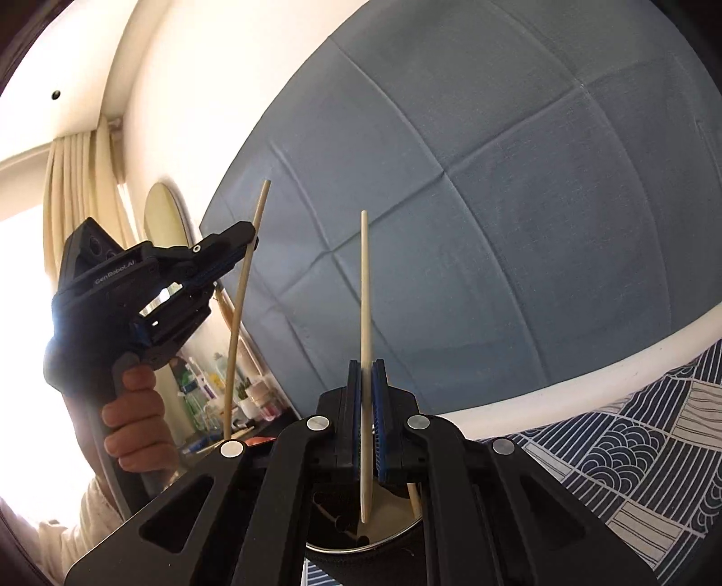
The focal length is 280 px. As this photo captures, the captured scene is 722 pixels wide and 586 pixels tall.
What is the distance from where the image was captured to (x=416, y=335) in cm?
38.0

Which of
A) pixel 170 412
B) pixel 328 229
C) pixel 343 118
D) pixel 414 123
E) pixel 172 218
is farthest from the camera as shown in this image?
pixel 170 412

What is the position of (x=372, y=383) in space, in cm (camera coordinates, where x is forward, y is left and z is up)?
(11.3, -0.5, -3.5)

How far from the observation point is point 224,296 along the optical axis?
66.7cm

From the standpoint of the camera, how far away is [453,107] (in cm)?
24.9

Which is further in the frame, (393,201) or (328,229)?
(328,229)

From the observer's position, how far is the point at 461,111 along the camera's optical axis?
0.246 metres

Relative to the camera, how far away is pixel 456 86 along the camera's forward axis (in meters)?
0.235

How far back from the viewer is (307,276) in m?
0.462

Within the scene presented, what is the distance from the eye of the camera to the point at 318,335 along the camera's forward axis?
496mm

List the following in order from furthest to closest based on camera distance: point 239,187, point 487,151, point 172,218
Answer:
1. point 172,218
2. point 239,187
3. point 487,151

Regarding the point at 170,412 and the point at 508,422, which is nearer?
the point at 508,422

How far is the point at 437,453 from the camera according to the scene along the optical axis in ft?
0.208

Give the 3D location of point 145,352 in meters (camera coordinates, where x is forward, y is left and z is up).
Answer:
(0.154, 0.155, -0.038)

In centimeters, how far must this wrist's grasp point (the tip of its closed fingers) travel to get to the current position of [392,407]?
4.2

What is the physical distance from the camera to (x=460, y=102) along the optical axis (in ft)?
0.795

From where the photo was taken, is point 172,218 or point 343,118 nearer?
point 343,118

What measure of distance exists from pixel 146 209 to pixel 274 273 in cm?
86.0

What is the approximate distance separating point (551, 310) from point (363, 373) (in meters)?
0.264

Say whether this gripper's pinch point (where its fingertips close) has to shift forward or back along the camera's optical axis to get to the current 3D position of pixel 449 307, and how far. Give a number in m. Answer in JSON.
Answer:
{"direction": "forward", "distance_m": 0.210}

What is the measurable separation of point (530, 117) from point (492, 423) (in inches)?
14.78

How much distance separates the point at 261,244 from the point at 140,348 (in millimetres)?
392

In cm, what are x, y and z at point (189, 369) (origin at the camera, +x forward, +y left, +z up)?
(90.9, 66.2, -27.1)

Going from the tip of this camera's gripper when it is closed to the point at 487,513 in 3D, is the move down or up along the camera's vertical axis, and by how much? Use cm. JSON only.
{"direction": "down", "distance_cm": 2.0}

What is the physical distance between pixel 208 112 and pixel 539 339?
0.802 metres

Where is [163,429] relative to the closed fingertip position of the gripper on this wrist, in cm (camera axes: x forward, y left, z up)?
(0.3, 12.9, -4.8)

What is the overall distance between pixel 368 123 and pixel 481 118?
0.148m
